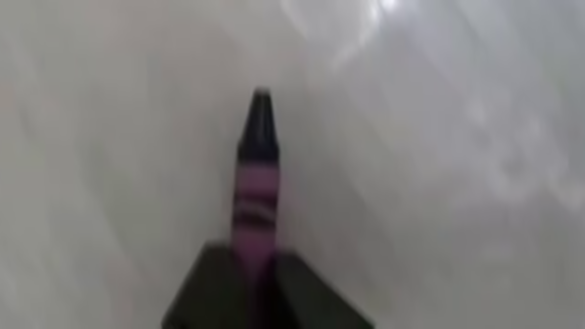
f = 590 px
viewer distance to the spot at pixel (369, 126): 3.7 inches.
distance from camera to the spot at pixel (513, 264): 3.8 inches.
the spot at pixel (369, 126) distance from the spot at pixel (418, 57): 0.5 inches.
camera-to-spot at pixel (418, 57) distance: 3.7 inches.
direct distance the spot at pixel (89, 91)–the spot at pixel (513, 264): 2.8 inches.
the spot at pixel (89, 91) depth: 3.6 inches.
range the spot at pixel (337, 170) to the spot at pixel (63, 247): 1.8 inches.
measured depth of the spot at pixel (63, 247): 3.7 inches.
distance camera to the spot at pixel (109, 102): 3.6 inches.
